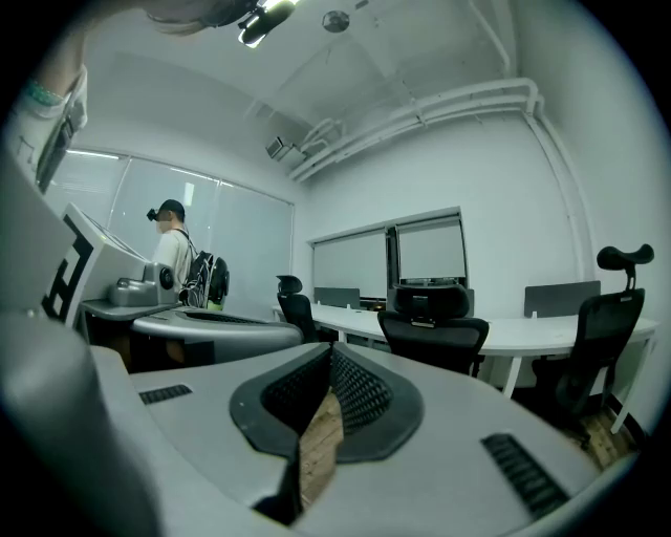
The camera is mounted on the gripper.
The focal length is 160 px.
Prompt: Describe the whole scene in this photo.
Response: A wide fisheye view shows a white-walled office with pale desks, dark rolling chairs and monitors along the far side. Large grey and black equipment fills the foreground, and a person with a cap and a backpack stands on the left near a glass partition. White pipes run along the upper wall and ceiling.

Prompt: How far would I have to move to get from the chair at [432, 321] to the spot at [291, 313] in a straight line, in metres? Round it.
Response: 1.2 metres

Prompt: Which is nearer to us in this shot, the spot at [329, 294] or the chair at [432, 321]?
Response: The chair at [432, 321]

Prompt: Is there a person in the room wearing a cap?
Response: Yes, a person on the left is wearing a dark cap.

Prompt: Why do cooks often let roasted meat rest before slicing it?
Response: Resting helps the meat hold on to its juices when it is cut.

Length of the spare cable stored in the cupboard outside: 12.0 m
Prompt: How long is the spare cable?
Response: 12.0 m

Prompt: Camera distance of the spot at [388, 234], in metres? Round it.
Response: 1.9 metres

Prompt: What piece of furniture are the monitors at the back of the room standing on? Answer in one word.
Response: Desk

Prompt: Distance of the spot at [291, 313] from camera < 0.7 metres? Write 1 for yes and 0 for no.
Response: 0

